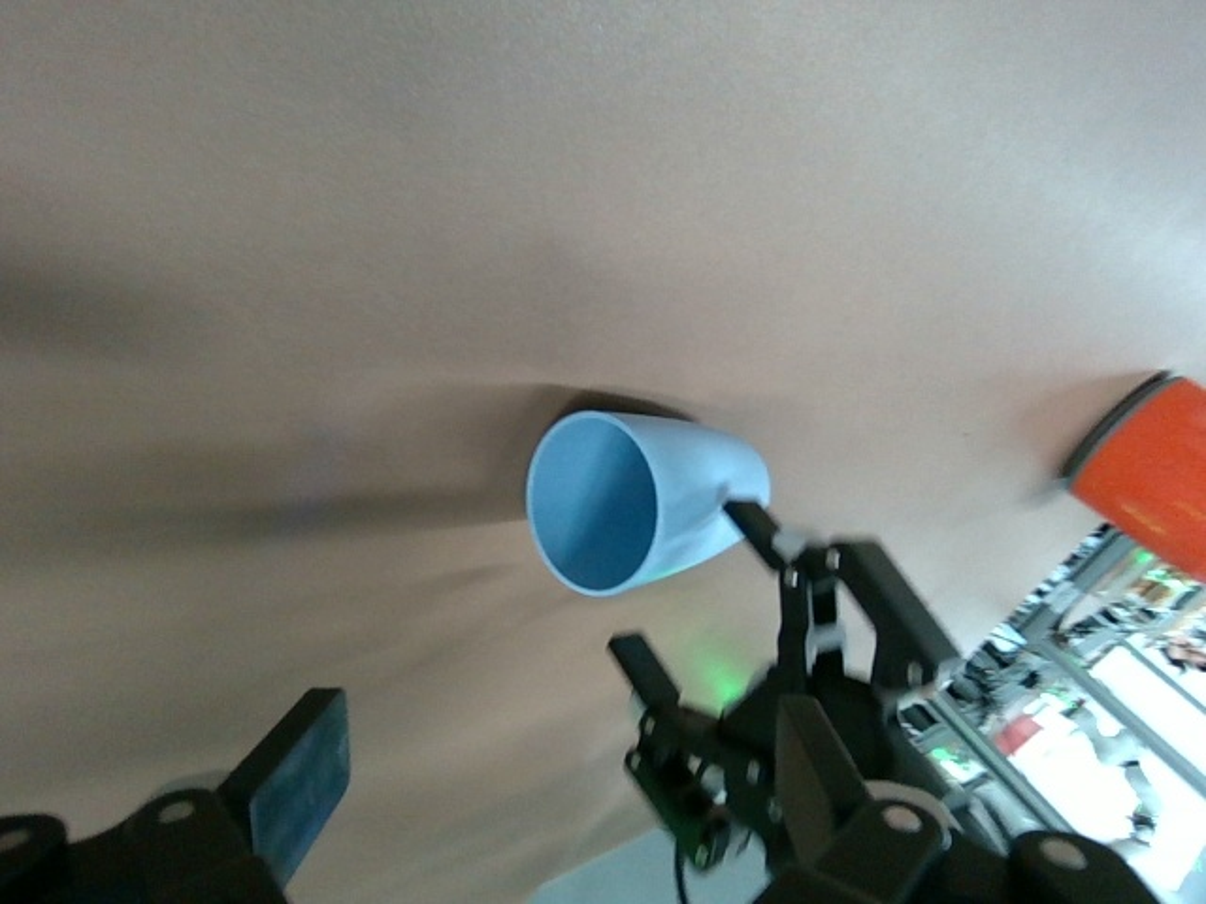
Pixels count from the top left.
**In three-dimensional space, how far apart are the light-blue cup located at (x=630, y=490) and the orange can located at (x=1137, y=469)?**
743mm

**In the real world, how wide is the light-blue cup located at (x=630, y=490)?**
73mm

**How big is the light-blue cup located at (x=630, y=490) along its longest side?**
117mm

